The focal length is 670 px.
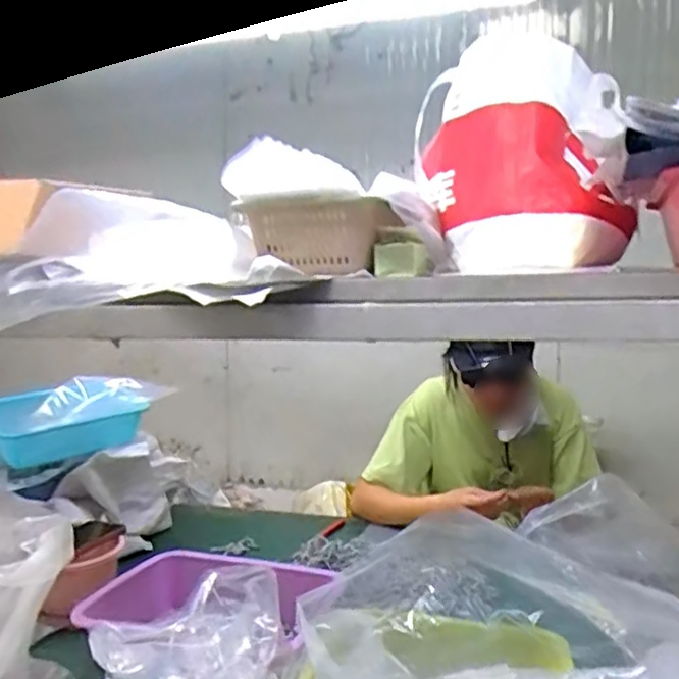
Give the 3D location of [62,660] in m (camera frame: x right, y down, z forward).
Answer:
(-0.357, 0.413, 0.868)

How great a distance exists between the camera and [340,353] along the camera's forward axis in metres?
1.984

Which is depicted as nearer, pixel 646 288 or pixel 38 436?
pixel 646 288

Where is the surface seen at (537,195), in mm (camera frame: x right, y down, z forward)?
(183, -133, 621)

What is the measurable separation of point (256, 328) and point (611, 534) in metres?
0.719

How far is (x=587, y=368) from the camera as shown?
1.759 metres

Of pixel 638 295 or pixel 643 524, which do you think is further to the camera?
pixel 643 524

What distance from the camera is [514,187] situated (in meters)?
0.633

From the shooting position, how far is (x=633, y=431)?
71.94 inches

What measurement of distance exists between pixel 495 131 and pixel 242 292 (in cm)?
31.1

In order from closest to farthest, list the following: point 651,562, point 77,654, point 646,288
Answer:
point 646,288, point 77,654, point 651,562

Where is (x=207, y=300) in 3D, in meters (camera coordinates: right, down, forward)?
(-0.106, -0.032, 0.543)

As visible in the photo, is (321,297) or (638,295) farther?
(321,297)

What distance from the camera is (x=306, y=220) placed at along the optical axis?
57.8 cm

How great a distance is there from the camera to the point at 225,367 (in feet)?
7.145

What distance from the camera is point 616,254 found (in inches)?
26.31

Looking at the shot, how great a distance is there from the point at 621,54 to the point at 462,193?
148.0 cm

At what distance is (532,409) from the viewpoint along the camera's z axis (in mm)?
1300

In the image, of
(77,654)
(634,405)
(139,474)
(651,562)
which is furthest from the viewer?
(634,405)

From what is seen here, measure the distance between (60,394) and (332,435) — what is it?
1152mm

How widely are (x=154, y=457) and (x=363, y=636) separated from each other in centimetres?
79.6

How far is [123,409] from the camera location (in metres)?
1.195

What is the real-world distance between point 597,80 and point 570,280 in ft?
1.067
